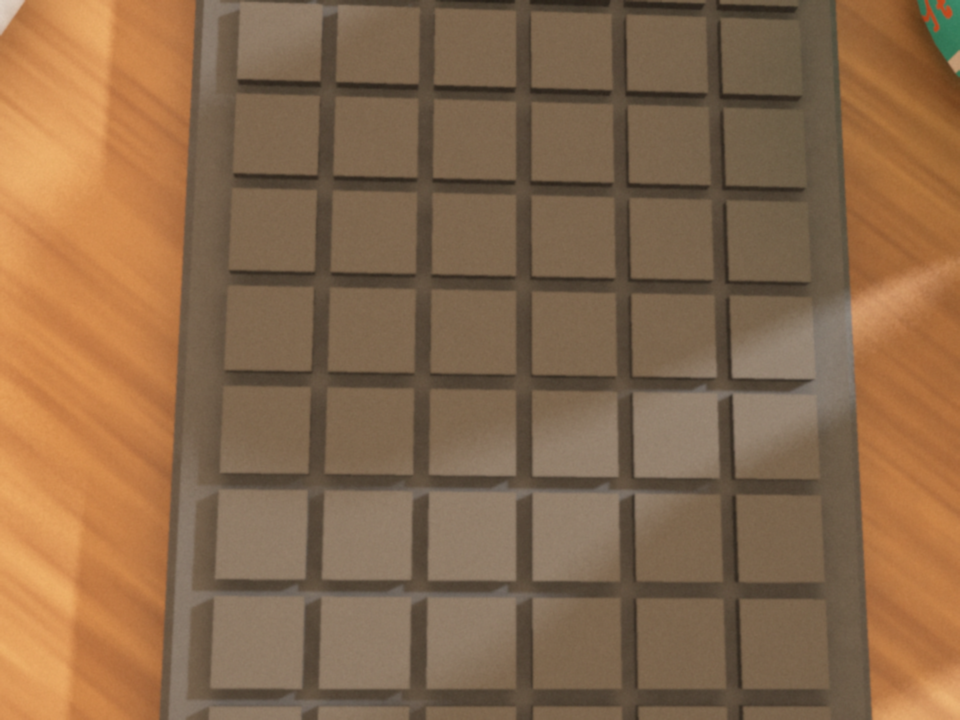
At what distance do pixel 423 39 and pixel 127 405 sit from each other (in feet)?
0.305

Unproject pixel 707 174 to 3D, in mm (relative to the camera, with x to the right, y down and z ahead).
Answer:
(44, -36, 244)

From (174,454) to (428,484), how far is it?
4.7 centimetres

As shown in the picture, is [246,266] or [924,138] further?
[924,138]

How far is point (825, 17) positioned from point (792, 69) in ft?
0.051

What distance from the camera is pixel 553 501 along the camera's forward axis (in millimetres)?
231

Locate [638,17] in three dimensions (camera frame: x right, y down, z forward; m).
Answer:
(0.032, -0.068, 0.250)

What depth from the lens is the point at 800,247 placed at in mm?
243

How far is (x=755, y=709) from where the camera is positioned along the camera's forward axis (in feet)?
0.742

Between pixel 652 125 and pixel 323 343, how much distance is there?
0.252ft

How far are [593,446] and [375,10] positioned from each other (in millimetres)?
95

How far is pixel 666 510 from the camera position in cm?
23.2

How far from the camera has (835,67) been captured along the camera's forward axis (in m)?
0.254

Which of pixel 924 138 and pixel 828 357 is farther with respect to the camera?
pixel 924 138

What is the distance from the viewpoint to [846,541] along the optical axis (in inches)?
9.28

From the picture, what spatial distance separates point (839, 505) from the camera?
0.237 meters

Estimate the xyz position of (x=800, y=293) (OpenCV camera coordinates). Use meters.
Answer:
(0.062, -0.013, 0.244)

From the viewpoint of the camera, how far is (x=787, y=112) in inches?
9.76

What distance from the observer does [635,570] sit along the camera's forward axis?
23.0 centimetres

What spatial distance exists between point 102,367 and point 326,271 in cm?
4.9

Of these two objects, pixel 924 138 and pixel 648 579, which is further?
pixel 924 138
